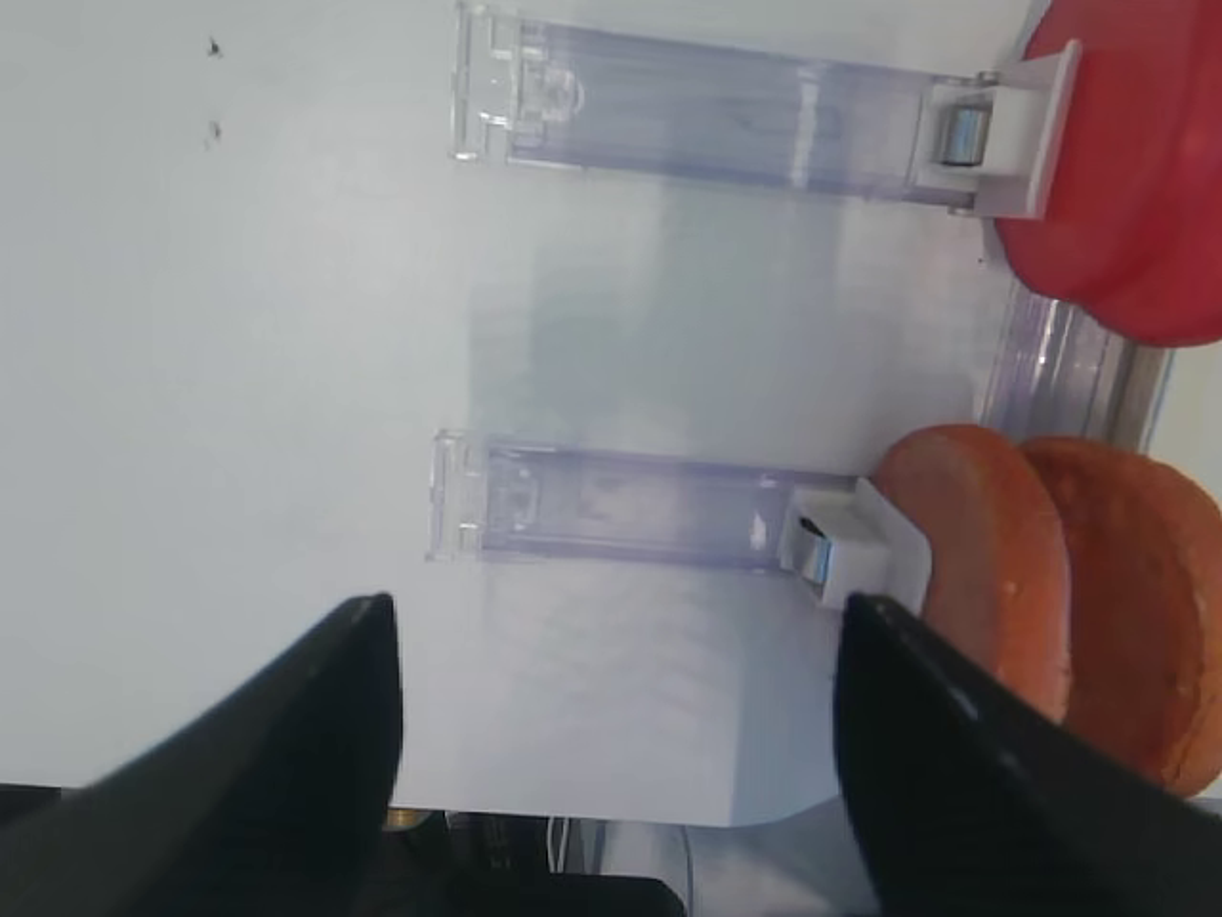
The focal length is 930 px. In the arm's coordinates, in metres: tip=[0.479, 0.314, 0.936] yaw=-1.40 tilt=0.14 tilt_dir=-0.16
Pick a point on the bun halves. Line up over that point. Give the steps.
Bun halves: pixel (1062, 583)
Going straight down, the gripper lands at: (586, 380)
Error right in the picture ≈ 0.097 m
Error up in the picture ≈ -0.026 m
Picture right, in the arm's axes = (cos(yaw), sin(yaw)) = (cos(-1.40), sin(-1.40)) = (0.170, -0.985)
Picture up, in the arm's axes = (-sin(yaw), cos(yaw)) = (0.985, 0.170)
Move = error right × picture right + error up × picture up = 0.097 × (0.170, -0.985) + (-0.026) × (0.985, 0.170) = (-0.009, -0.100) m
New position = tip + move = (0.479, 0.314) + (-0.009, -0.100) = (0.470, 0.214) m
Length of the move = √((-0.009)² + (-0.100)²) = 0.100 m
Lined up already (within 0.02 m)? 0.100 ≥ 0.02, so no
